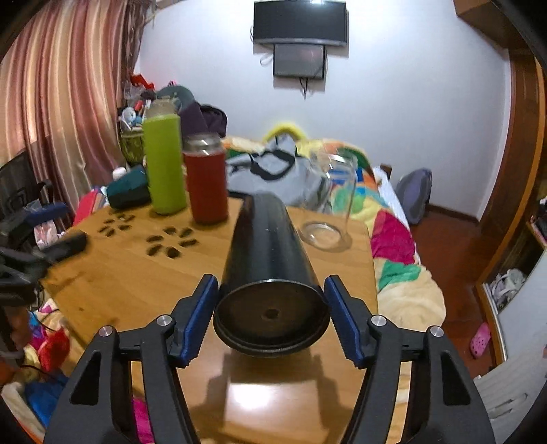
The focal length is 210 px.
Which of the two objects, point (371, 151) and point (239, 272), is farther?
point (371, 151)

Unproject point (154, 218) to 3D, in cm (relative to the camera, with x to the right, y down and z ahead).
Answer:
(-19.3, -1.4, 32.0)

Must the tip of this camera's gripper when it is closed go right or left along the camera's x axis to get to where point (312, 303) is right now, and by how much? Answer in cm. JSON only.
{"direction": "right", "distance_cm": 2.2}

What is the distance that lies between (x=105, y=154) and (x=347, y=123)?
2.071 metres

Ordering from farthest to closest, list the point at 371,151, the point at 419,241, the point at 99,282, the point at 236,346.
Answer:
the point at 371,151 → the point at 419,241 → the point at 99,282 → the point at 236,346

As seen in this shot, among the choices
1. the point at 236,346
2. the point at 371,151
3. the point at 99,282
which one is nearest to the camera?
the point at 236,346

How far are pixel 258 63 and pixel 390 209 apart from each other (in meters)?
1.581

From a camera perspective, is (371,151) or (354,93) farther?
(371,151)

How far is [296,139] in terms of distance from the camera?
65.35 inches

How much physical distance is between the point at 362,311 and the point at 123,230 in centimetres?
34.4

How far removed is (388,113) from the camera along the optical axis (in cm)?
129.6

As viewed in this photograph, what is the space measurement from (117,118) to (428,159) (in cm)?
287.4

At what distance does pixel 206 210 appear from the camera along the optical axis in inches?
11.62

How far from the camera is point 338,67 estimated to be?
120.9 centimetres

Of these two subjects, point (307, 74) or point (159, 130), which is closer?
point (159, 130)

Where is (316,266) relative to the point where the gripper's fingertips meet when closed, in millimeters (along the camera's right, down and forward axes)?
(55, 11, 112)

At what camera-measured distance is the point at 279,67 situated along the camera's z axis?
50.42 inches

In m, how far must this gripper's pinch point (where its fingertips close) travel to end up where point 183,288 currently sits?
0.118

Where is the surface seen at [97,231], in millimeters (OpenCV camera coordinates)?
(-294, 8, 277)

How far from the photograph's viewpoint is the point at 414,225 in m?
1.421

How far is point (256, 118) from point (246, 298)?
1824mm

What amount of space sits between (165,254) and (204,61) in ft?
6.432

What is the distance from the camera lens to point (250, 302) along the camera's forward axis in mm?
103

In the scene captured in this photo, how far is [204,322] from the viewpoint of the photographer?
0.284ft

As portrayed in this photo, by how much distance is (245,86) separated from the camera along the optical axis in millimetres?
1491

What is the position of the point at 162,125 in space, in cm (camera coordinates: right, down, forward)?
(-15.7, -14.9, 25.8)

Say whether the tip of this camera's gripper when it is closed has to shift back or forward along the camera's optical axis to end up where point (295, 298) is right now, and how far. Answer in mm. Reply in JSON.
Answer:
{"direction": "back", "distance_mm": 26}
